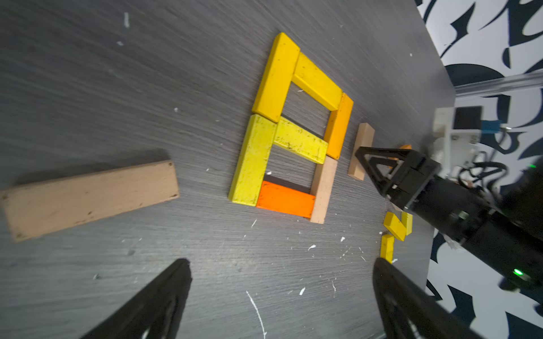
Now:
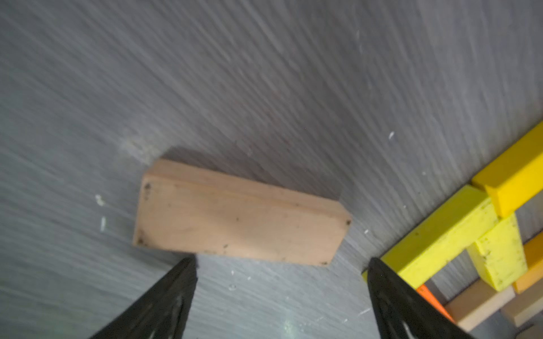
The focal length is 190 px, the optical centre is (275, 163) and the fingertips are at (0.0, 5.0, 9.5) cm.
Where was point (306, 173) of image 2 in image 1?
[133, 153]
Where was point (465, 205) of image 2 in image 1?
[250, 125]
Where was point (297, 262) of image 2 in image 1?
[153, 203]
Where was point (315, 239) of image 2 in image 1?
[155, 183]
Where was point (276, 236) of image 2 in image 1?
[124, 192]
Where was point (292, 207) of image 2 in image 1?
[122, 170]
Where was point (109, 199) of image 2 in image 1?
out of view
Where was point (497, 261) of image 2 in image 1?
[300, 146]
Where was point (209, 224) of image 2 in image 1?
[67, 203]
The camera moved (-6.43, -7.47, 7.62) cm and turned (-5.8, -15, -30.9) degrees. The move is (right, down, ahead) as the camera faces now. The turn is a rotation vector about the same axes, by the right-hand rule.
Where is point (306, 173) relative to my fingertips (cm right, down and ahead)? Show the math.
Match in image 1: (133, 153)
Lens distortion: small
Without the rotation = (133, 153) rotated by (5.8, 15, 30.9) degrees = (221, 85)
Parallax in y = 85 - 173 = -88 px
Pixels from centre = 85 - 163 = -78 px
Depth = (focal length · move down - pixels from centre · move ahead) / parallax = (190 · (-7.47) - (-78) · 7.62) / (-88) = (-1419.3 - (-594.36)) / (-88) = -824.94 / (-88) = 9.4 cm
Right of the camera = (x - centre x) · depth / focal length = (306 - 275) · 9.4 / 190 = 1.5 cm
Down from the camera = (y - centre y) · depth / focal length = (173 - 163) · 9.4 / 190 = 0.5 cm
From the fingertips = (right, down, depth) - fingertips = (1.5, 0.5, 9.4) - (0.0, 5.0, 9.5) = (1.5, -4.5, -0.1) cm
Between the fingers? no
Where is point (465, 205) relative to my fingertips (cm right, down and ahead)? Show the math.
Match in image 1: (250, 125)
Lens distortion: small
Without the rotation = (250, 125) rotated by (5.8, 15, 30.9) degrees = (327, 110)
Parallax in x = 327 - 465 = -138 px
Pixels from centre = 327 - 275 = 52 px
Depth = (focal length · move right - pixels from centre · move ahead) / parallax = (190 · (-6.43) - 52 · 7.62) / (-138) = (-1221.7 - 396.24) / (-138) = -1617.94 / (-138) = 11.7 cm
Right of the camera = (x - centre x) · depth / focal length = (465 - 275) · 11.7 / 190 = 11.7 cm
Down from the camera = (y - centre y) · depth / focal length = (205 - 163) · 11.7 / 190 = 2.6 cm
From the fingertips = (right, down, depth) - fingertips = (11.7, 2.6, 11.7) - (0.0, 5.0, 9.5) = (11.7, -2.4, 2.2) cm
Between the fingers? no
